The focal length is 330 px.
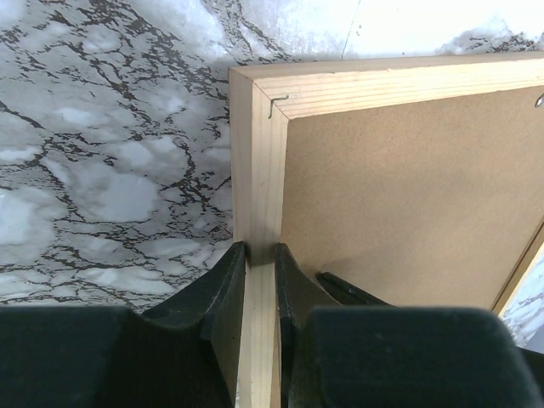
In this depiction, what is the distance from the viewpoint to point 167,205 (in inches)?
5.33

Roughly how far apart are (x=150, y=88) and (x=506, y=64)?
0.164m

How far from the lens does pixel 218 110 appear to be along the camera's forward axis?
0.125 metres

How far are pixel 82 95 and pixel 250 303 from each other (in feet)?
0.358

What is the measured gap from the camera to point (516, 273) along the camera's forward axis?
1.139 feet

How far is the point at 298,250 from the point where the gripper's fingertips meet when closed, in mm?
30

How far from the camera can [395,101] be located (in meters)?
0.137

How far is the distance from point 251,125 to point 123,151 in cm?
4.6

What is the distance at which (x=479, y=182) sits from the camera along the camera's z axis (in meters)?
0.224

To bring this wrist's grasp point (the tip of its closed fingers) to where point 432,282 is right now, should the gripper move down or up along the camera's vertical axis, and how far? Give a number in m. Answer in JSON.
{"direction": "down", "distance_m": 0.042}

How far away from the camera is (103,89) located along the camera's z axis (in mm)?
104

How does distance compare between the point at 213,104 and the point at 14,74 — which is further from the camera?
the point at 213,104

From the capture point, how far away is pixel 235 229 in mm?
153

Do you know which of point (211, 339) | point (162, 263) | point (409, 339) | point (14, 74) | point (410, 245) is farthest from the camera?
point (410, 245)

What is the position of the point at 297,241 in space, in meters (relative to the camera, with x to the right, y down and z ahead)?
(0.011, 0.017, 0.168)

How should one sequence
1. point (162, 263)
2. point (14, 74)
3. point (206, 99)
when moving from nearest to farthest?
point (14, 74) → point (206, 99) → point (162, 263)

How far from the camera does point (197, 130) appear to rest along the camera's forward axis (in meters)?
0.125

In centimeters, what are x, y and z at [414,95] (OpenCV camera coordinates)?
(5.9, -4.8, 14.0)

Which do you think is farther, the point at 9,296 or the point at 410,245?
the point at 410,245

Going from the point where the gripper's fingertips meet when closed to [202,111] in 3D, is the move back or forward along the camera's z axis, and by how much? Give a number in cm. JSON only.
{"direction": "back", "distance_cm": 2.7}

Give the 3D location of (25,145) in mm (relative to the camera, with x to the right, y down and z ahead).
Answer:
(-77, -19, 102)

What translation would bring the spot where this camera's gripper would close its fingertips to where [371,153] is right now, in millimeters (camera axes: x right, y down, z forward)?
(53, -45, 11)

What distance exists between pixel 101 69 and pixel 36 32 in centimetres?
1.7

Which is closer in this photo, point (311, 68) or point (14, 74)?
point (14, 74)

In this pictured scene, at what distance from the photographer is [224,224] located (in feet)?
0.505

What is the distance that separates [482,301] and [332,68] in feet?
1.099
